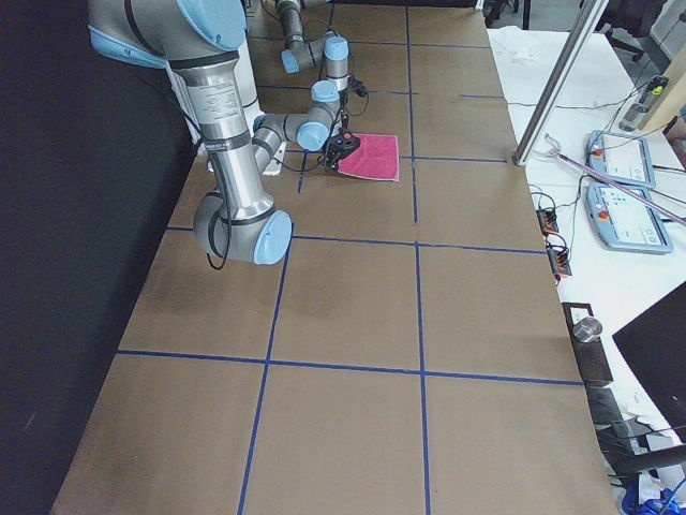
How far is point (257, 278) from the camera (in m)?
1.162
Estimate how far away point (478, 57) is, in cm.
186.4
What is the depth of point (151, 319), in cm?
109.0
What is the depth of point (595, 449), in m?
0.905
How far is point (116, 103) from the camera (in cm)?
107.1
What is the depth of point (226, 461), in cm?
89.1
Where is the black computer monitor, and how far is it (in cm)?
(655, 341), 87.9 cm
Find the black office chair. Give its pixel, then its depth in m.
(628, 21), 3.010 m
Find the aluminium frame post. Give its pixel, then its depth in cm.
(591, 17), 101.4 cm
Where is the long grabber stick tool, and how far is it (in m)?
(557, 150), 1.618 m
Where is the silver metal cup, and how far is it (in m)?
(588, 328), 1.087 m
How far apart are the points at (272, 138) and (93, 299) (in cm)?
64.8
